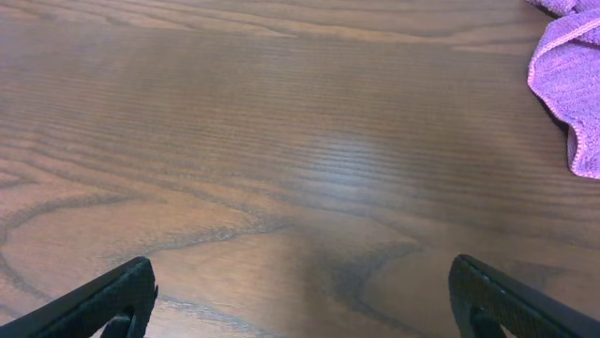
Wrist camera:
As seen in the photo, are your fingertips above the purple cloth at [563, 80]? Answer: No.
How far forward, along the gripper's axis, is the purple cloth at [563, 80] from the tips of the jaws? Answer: 16.1 cm.
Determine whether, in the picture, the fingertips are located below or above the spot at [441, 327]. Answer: Above.
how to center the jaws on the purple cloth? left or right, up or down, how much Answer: 19.8 cm right; 3.7 cm up.
